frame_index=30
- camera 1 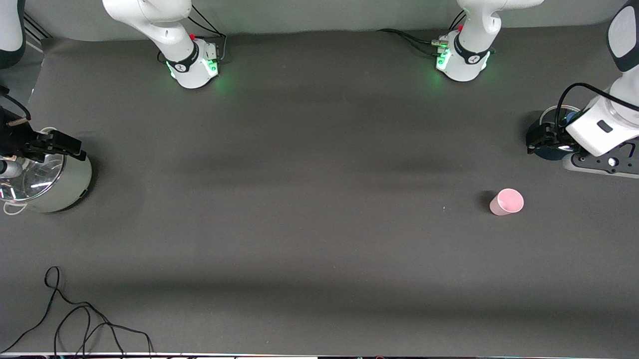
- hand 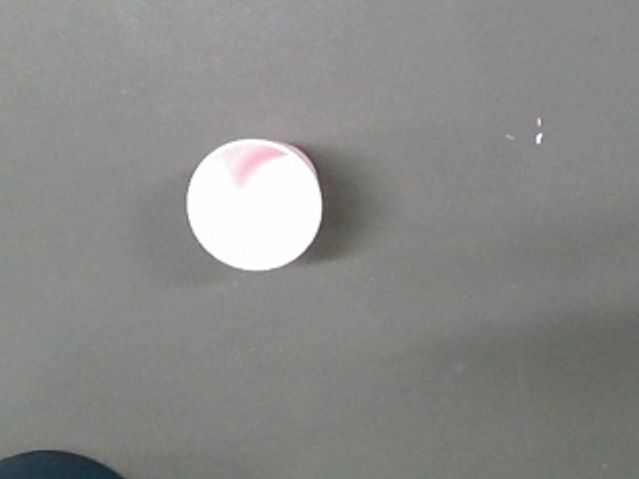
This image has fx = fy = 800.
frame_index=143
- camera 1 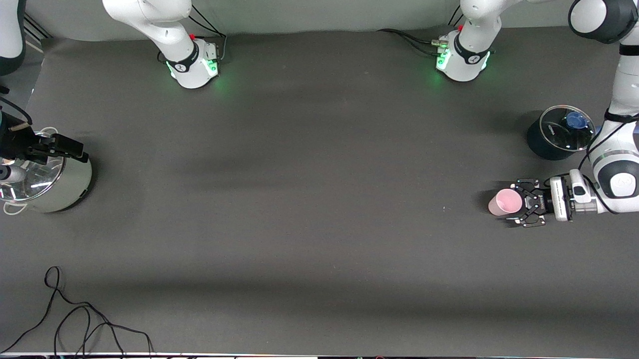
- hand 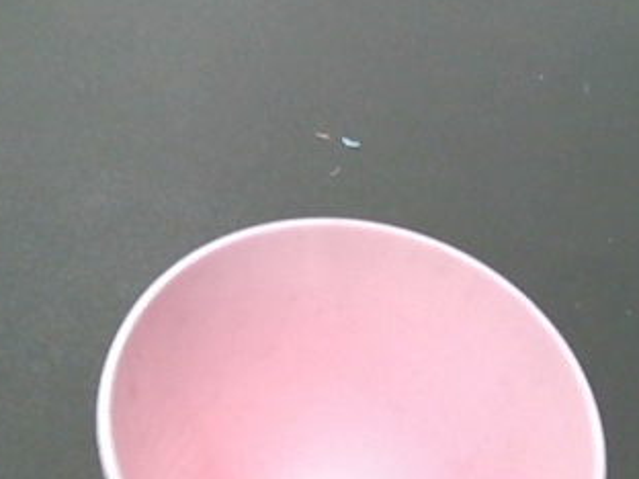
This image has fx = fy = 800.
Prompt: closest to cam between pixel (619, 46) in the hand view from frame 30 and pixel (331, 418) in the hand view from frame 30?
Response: Pixel (619, 46) in the hand view from frame 30.

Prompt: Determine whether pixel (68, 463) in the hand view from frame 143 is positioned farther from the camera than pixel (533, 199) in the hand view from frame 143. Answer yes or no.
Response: No.

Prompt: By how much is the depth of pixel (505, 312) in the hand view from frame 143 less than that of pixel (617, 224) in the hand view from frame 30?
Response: 37.9 centimeters.

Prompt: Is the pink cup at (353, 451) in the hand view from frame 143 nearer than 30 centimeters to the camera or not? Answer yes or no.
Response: Yes.

